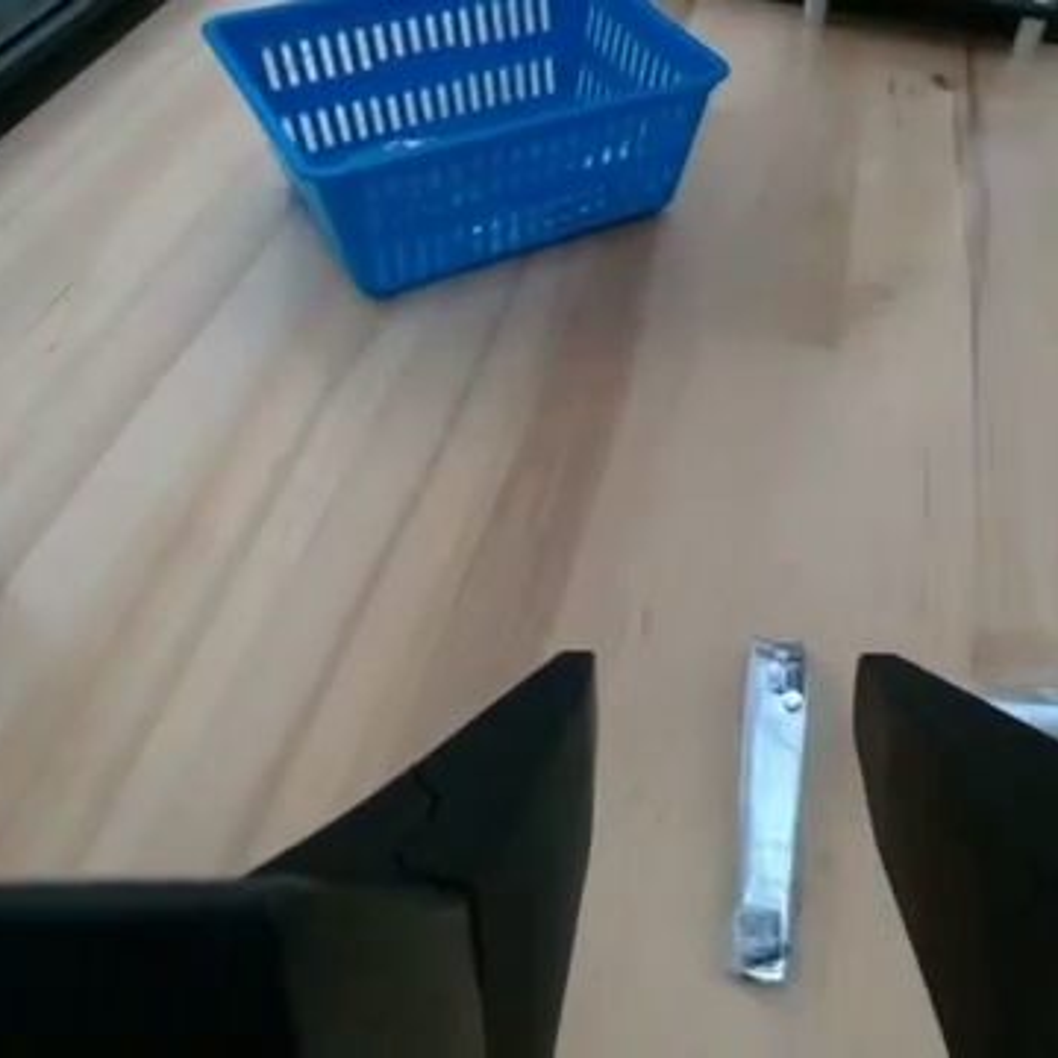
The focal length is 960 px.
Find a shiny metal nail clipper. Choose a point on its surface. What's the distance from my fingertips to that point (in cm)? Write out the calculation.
Where the fingertips would meet: at (733, 704), depth: about 11.0 cm
Shiny metal nail clipper: at (777, 659), depth: about 23.7 cm
Ahead = object depth - fingertip depth = 23.7 - 11.0 = 12.7 cm
Right of the fingertips: about 2.3 cm
Down from the fingertips: about 1.1 cm
Total distance = sqrt(ahead^2 + right^2 + down^2) = sqrt(12.7^2 + 2.3^2 + 1.1^2) = 13.0 cm
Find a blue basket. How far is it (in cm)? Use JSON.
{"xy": [465, 77], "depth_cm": 38.5}
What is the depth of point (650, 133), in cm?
33.3
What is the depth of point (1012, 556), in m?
0.275
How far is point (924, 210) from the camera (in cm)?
38.3
